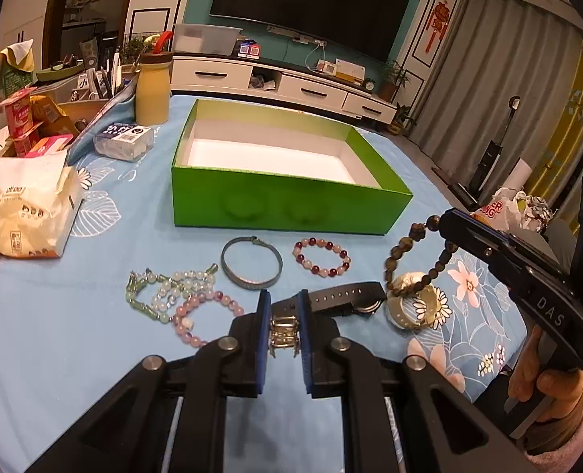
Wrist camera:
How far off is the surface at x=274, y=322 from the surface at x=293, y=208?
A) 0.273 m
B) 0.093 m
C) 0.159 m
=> C) 0.159 m
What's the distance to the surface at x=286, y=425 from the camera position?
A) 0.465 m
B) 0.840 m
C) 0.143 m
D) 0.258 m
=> C) 0.143 m
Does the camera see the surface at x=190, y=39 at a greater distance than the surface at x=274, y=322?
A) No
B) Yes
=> B) Yes
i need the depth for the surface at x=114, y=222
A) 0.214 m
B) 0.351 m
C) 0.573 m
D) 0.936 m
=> A) 0.214 m
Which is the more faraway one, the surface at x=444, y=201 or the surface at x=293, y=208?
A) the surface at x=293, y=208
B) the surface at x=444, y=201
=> B) the surface at x=444, y=201
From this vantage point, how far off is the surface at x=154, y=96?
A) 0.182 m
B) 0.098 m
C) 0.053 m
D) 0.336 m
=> D) 0.336 m
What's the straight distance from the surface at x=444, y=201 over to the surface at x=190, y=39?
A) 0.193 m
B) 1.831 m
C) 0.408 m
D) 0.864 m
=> B) 1.831 m
